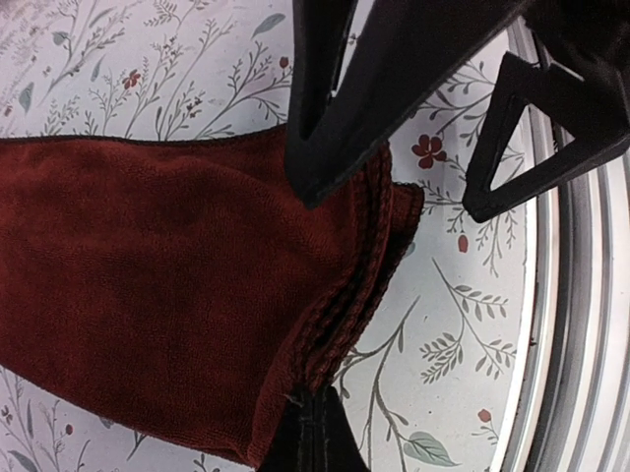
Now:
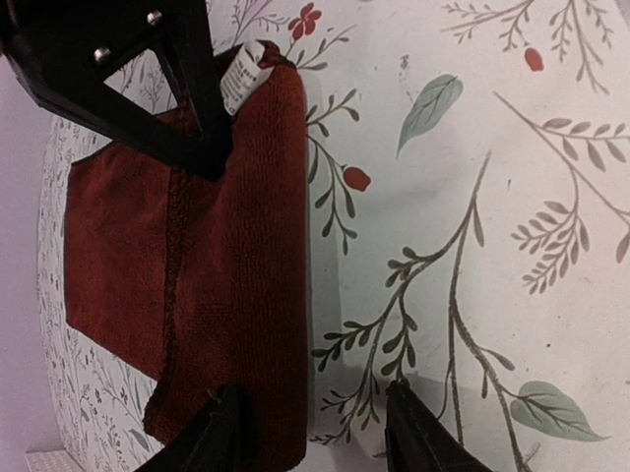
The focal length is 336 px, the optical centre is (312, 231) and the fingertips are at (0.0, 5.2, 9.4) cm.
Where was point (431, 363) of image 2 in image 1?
[356, 419]
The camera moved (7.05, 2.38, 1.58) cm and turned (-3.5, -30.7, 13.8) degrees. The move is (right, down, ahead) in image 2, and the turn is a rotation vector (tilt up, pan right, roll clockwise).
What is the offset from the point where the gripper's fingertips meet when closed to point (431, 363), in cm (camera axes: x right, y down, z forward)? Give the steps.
Match in image 1: (356, 419)
Lens distortion: large, but it mostly cancels out here
With the camera's turn undone = (356, 419) rotated by (3.5, 30.7, -13.8) degrees = (628, 399)
Shift in x = 628 - 431 = 197 px
Pixels from centre = 628 - 312 = 316 px
Depth = (focal length * move right - pixels from centre * move ahead) / shift = (336 * 7.05 - 316 * 1.58) / 197 = (2368.8 - 499.28) / 197 = 1869.52 / 197 = 9.5 cm
Right of the camera ≈ 3.7 cm
Down from the camera ≈ 4.1 cm
Offset = (right, down, depth) - fingertips = (3.7, 4.1, 9.5) - (0.0, 5.2, 9.4) = (3.7, -1.1, 0.1) cm
Between the fingers? maybe
